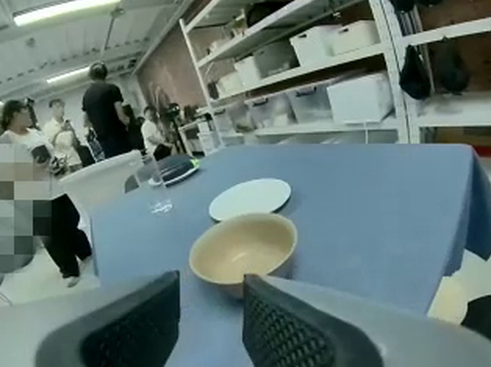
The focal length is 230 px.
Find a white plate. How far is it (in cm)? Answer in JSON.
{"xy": [252, 199], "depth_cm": 42.9}
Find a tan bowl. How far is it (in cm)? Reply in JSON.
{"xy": [241, 249], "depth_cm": 27.8}
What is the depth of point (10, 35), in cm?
218.3
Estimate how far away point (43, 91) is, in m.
4.181
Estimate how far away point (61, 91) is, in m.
4.395
